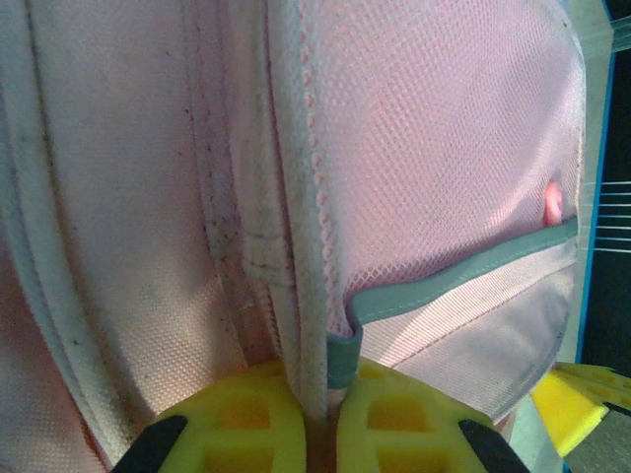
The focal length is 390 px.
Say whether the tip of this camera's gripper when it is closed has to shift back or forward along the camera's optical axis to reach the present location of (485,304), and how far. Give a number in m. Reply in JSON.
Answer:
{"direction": "forward", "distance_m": 0.049}

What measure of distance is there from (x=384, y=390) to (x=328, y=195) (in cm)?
3.8

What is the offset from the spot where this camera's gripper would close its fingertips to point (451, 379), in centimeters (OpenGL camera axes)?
(4.4, -1.4, -3.5)

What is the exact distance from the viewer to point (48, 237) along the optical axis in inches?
2.87

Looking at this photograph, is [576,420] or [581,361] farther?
[581,361]

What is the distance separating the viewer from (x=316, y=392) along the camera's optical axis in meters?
0.070

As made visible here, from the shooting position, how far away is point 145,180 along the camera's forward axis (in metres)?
0.084

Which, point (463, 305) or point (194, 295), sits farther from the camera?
point (463, 305)

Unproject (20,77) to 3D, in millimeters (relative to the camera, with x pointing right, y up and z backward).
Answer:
(-54, 29, -69)

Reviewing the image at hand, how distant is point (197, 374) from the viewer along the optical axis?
90mm

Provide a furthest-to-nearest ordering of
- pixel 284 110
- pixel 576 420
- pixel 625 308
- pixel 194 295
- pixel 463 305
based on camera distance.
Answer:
pixel 625 308 → pixel 576 420 → pixel 463 305 → pixel 194 295 → pixel 284 110

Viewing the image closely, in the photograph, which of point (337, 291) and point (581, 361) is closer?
point (337, 291)

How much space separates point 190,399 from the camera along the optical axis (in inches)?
2.70

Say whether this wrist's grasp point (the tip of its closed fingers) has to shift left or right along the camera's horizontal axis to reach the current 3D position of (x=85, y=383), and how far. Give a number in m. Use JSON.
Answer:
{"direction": "left", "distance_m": 0.049}

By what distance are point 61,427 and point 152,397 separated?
1.8cm

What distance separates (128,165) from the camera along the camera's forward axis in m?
0.082

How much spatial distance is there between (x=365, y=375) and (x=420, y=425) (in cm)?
1.6

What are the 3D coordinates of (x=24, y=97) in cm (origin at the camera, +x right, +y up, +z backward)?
(-5.4, 2.6, -7.0)

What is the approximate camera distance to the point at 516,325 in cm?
15.7

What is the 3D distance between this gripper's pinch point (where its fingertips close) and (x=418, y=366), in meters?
0.040

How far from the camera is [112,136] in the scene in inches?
3.15

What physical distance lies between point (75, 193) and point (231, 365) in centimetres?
5.1

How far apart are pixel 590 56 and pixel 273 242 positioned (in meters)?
0.667

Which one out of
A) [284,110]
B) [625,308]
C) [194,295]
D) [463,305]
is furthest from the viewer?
[625,308]

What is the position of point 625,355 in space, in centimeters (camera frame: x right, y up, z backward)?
(46.9, -18.1, -57.5)

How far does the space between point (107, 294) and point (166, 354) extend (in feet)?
0.062

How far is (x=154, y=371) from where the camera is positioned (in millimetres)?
87
